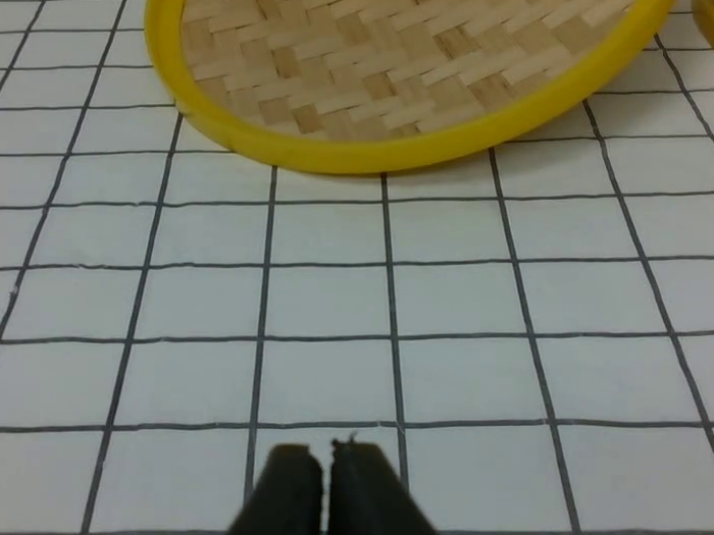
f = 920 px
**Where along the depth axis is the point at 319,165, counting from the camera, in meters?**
About 0.392 meters

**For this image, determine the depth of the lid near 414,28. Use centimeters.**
About 45.8 centimeters

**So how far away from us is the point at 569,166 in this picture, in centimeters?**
About 40.2 centimeters

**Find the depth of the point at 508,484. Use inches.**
About 11.0 inches

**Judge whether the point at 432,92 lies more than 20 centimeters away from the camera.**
Yes

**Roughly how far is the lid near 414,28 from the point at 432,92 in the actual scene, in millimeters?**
About 58 millimeters

